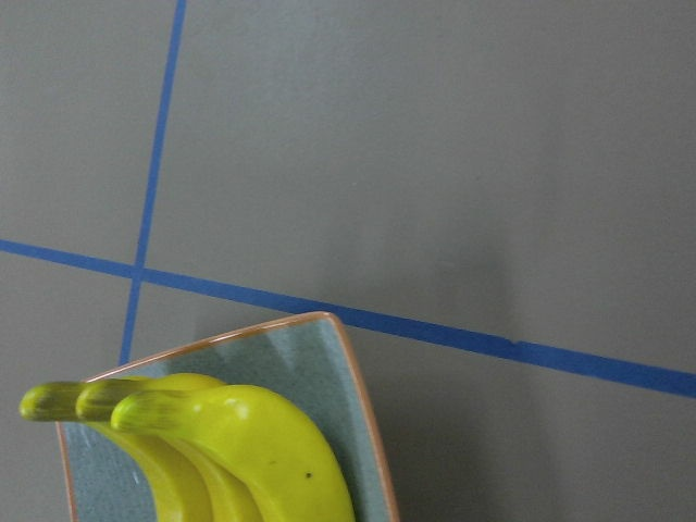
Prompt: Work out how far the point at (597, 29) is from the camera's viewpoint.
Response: It's about 9.8 in away.

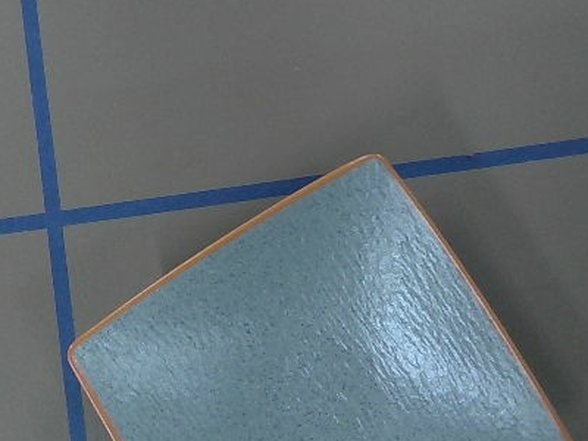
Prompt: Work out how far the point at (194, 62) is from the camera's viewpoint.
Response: It's about 17.4 in away.

